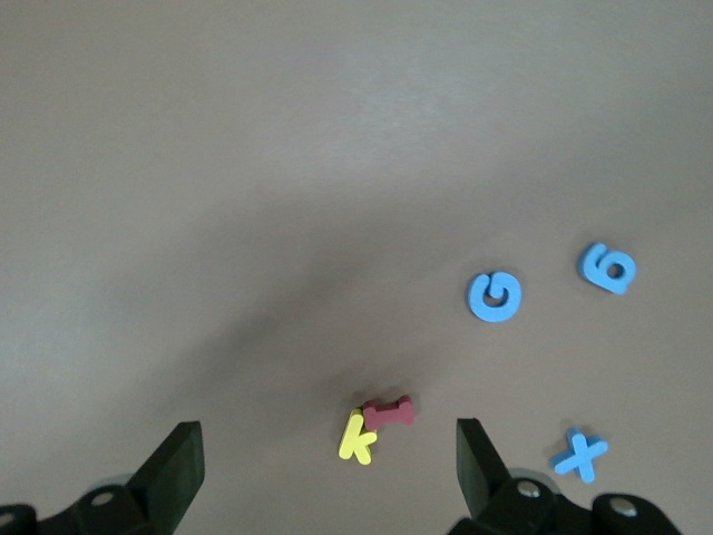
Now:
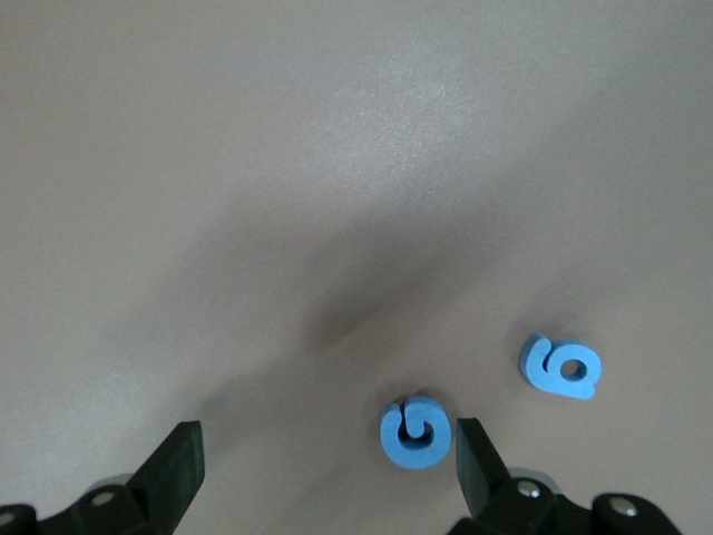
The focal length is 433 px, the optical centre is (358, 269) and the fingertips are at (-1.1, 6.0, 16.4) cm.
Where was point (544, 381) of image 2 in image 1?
[594, 274]
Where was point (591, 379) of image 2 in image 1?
[627, 280]
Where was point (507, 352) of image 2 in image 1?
[570, 252]
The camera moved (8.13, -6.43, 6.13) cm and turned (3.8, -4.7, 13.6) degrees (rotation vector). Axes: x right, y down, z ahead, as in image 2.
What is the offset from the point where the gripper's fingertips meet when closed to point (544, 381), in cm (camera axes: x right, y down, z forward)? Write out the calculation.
Match in image 1: (594, 274)
Lens distortion: small
With the camera's turn undone = (594, 274) rotated by (-3.8, 4.7, -13.6) degrees = (639, 241)
Shift in y = 241 - 381 = -140 px
Pixels from centre = 241 - 269 = -28 px
Depth = (focal length * move down - pixels from centre * move ahead) / shift = (433 * (-6.43) - (-28) * 6.13) / (-140) = (-2784.19 - (-171.64)) / (-140) = -2612.55 / (-140) = 18.7 cm
Right of the camera = (x - centre x) * depth / focal length = (544 - 358) * 18.7 / 433 = 8.0 cm
Down from the camera = (y - centre y) * depth / focal length = (381 - 269) * 18.7 / 433 = 4.8 cm
Offset = (right, down, depth) - fingertips = (8.0, 4.8, 18.7) - (-1.1, 6.0, 16.4) = (9.1, -1.2, 2.3) cm
Between the fingers? no
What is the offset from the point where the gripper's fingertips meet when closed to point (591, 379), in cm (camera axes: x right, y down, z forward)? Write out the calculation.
Match in image 1: (627, 280)
Lens distortion: small
With the camera's turn undone = (627, 280) rotated by (-3.8, 4.7, -13.6) degrees = (676, 238)
Shift in y = 238 - 379 = -141 px
Pixels from centre = 238 - 269 = -31 px
Depth = (focal length * move down - pixels from centre * move ahead) / shift = (433 * (-6.43) - (-31) * 6.13) / (-141) = (-2784.19 - (-190.03)) / (-141) = -2594.16 / (-141) = 18.4 cm
Right of the camera = (x - centre x) * depth / focal length = (591 - 358) * 18.4 / 433 = 9.9 cm
Down from the camera = (y - centre y) * depth / focal length = (379 - 269) * 18.4 / 433 = 4.7 cm
Offset = (right, down, depth) - fingertips = (9.9, 4.7, 18.4) - (-1.1, 6.0, 16.4) = (11.0, -1.3, 2.0) cm
Between the fingers? no
